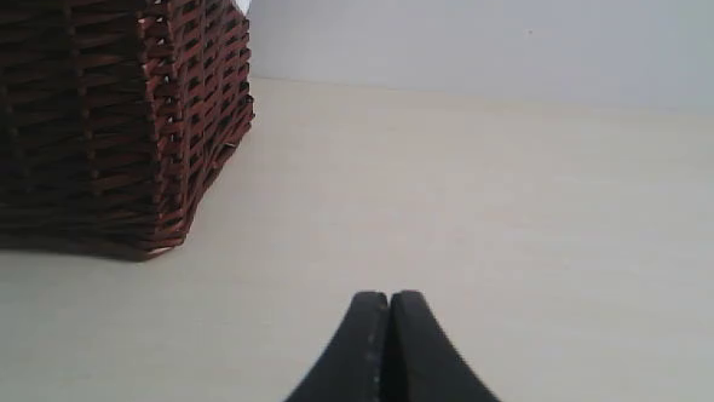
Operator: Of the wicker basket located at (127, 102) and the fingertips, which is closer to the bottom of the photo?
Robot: the fingertips
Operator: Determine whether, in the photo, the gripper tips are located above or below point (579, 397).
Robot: above
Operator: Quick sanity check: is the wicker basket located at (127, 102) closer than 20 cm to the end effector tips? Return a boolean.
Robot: false
